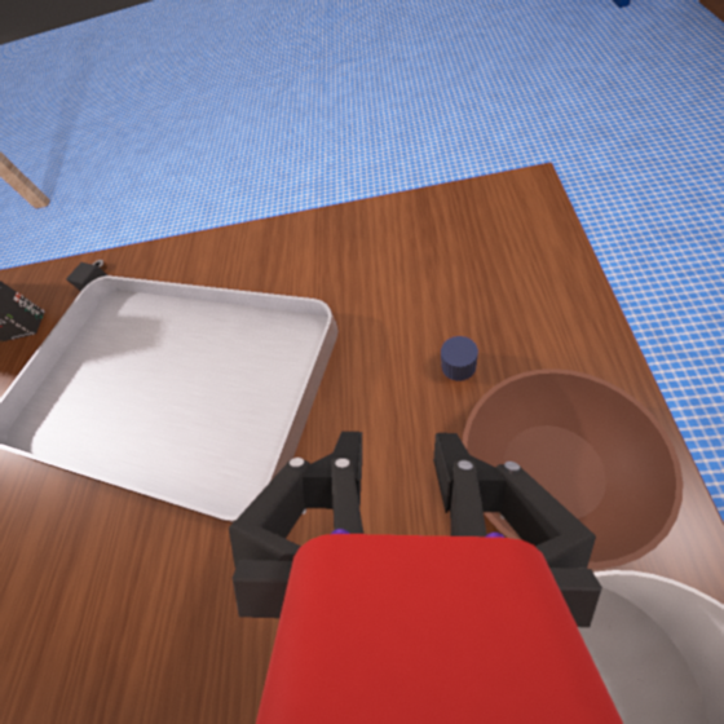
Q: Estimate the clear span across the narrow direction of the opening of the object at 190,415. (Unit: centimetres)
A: 17.4 cm
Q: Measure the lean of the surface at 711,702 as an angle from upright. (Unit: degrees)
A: 1 degree
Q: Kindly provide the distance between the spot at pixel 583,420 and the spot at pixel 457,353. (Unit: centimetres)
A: 9.0 cm
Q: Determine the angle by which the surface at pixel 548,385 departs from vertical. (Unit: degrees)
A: 29 degrees
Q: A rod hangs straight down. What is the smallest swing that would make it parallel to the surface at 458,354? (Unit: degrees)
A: 90 degrees
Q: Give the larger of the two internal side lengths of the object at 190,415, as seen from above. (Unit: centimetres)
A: 26.5 cm
